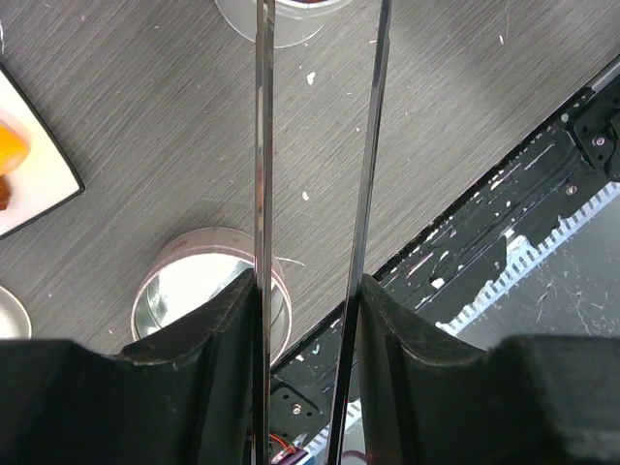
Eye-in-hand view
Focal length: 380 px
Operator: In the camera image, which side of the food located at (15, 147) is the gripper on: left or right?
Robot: right
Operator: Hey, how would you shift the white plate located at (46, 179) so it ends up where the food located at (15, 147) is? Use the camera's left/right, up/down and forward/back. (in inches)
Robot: left 0.4 inches; up 0.9 inches; back 0.8 inches
